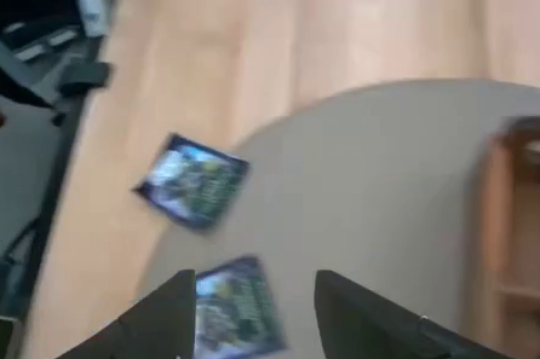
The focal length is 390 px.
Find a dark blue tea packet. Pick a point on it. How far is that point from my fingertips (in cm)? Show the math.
Where the fingertips would meet: at (260, 287), depth ≈ 10.9 cm
Dark blue tea packet: at (191, 185), depth ≈ 30.0 cm
Ahead = object depth - fingertip depth = 30.0 - 10.9 = 19.1 cm
Right of the fingertips ≈ -3.3 cm
Down from the fingertips ≈ -4.5 cm
Distance = √(ahead² + right² + down²) = √(19.1² + (-3.3)² + (-4.5)²) = 19.9 cm
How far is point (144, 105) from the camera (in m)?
0.355
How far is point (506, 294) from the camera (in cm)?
17.9
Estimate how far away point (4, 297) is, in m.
0.300
